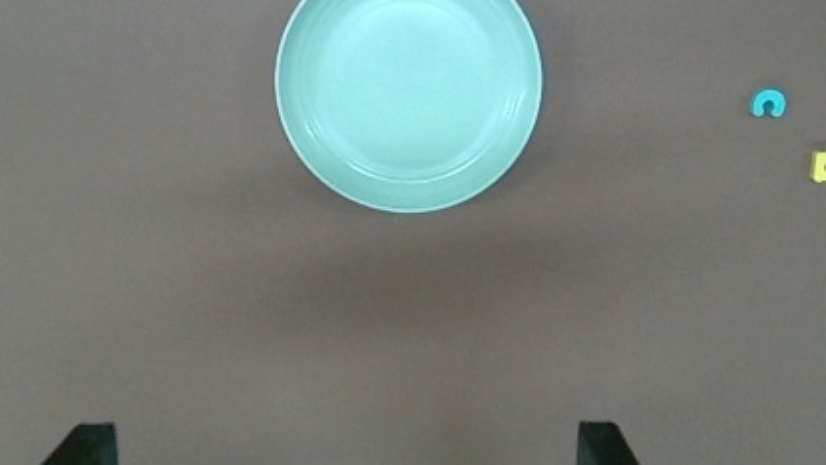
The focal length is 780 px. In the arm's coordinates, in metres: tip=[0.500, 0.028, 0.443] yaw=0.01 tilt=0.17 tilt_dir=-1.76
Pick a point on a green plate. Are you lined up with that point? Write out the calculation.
Green plate: at (407, 57)
Where the gripper would land: (404, 83)
Error right in the picture ≈ 0.003 m
Error up in the picture ≈ 0.019 m
Picture right, in the arm's axes = (cos(yaw), sin(yaw)) = (cos(0.01), sin(0.01)) = (1.000, 0.010)
Picture up, in the arm's axes = (-sin(yaw), cos(yaw)) = (-0.010, 1.000)
Move = error right × picture right + error up × picture up = 0.003 × (1.000, 0.010) + 0.019 × (-0.010, 1.000) = (0.003, 0.019) m
Goal = tip + move = (0.500, 0.028) + (0.003, 0.019) = (0.503, 0.047) m
Length of the move = √(0.003² + 0.019²) = 0.019 m
Lined up (within 0.02 m)? 0.019 < 0.02, so yes
